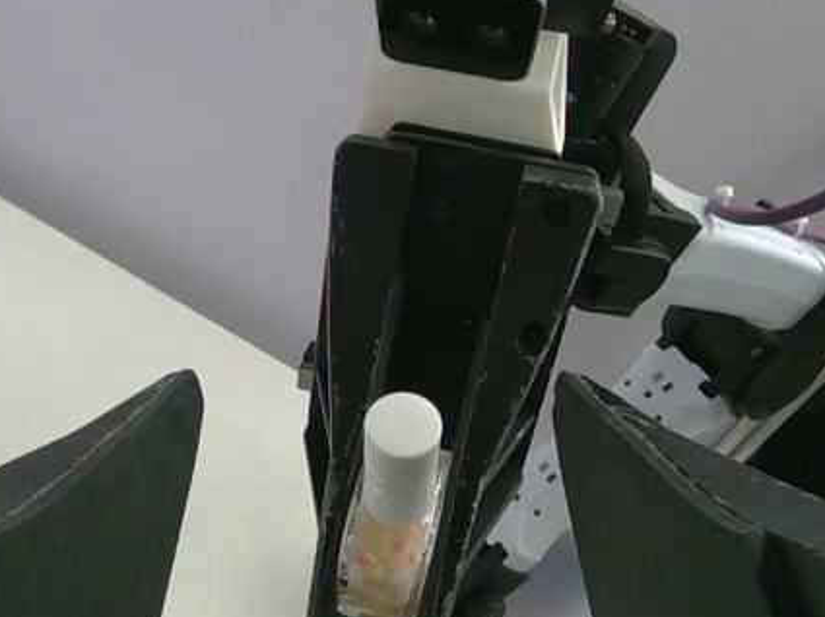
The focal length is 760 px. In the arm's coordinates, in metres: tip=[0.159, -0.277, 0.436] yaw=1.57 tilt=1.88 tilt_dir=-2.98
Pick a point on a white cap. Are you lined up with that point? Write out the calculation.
White cap: pixel (402, 420)
Spot straight below the gripper: (365, 405)
Error right in the image ≈ 0.008 m
Error up in the image ≈ -0.002 m
Image right, in the arm's axes = (cos(yaw), sin(yaw)) = (cos(1.57), sin(1.57)) = (0.001, 1.000)
Image up, in the arm's axes = (-sin(yaw), cos(yaw)) = (-1.000, 0.001)
Move = error right * image right + error up * image up = 0.008 * (0.001, 1.000) + (-0.002) * (-1.000, 0.001) = (0.002, 0.008) m
Target = tip + move = (0.159, -0.277) + (0.002, 0.008) = (0.161, -0.269) m
Distance to move = sqrt(0.002^2 + 0.008^2) = 0.008 m
Lined up (within 0.02 m)? 0.008 < 0.02, so yes
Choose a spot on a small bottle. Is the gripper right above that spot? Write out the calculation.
Small bottle: pixel (393, 513)
Spot straight below the gripper: (365, 405)
Error right in the image ≈ 0.016 m
Error up in the image ≈ -0.006 m
Image right, in the arm's axes = (cos(yaw), sin(yaw)) = (cos(1.57), sin(1.57)) = (0.001, 1.000)
Image up, in the arm's axes = (-sin(yaw), cos(yaw)) = (-1.000, 0.001)
Move = error right * image right + error up * image up = 0.016 * (0.001, 1.000) + (-0.006) * (-1.000, 0.001) = (0.006, 0.016) m
Target = tip + move = (0.159, -0.277) + (0.006, 0.016) = (0.165, -0.261) m
Distance to move = sqrt(0.006^2 + 0.016^2) = 0.017 m
Lined up (within 0.02 m)? 0.017 < 0.02, so yes
